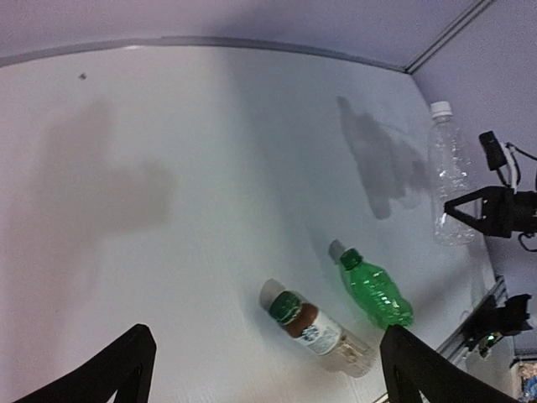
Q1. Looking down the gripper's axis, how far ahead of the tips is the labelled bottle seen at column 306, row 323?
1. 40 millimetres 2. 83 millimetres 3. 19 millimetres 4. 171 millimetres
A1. 4.

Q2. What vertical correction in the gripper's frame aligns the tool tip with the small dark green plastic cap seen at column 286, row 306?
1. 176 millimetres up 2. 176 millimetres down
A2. 2.

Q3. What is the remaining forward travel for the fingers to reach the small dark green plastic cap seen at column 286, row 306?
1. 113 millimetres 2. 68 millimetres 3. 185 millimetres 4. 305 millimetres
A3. 3.

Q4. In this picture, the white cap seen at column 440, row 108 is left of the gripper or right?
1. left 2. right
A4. 2.

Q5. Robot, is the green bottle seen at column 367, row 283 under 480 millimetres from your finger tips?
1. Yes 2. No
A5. 1.

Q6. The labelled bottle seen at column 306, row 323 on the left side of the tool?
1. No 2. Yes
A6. 1.

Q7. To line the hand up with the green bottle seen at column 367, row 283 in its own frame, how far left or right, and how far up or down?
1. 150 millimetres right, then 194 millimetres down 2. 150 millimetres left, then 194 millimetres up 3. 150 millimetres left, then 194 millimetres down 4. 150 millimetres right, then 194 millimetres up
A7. 1.

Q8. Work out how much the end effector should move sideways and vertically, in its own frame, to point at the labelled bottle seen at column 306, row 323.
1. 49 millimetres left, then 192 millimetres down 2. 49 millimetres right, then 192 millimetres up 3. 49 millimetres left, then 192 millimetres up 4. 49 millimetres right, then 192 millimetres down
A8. 4.

